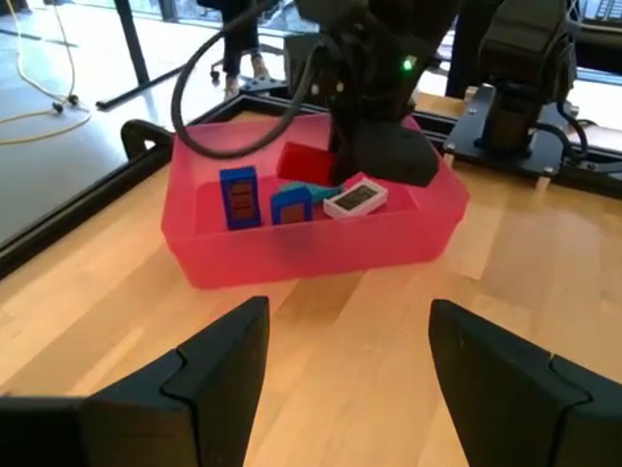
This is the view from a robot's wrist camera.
Operator question: is the blue block near (239, 178) to the gripper's left in this view? (Y/N)
=> Y.
Estimate how much forward motion is left before the fingertips draw even with the blue block near (239, 178).
=> Looks like 290 mm.
Test item: indicate whether the pink tray near (227, 257) is located left or right of the gripper.
=> Pretty sure it's left.
sideways move needed to align with the red block near (306, 162)?
=> 13 mm left to line up with the red block near (306, 162).
Depth estimate for the pink tray near (227, 257), please.
=> 346 mm.
Please estimate how far the red block near (306, 162) lies ahead of the gripper tips along its pointing axis.
=> Still 306 mm.
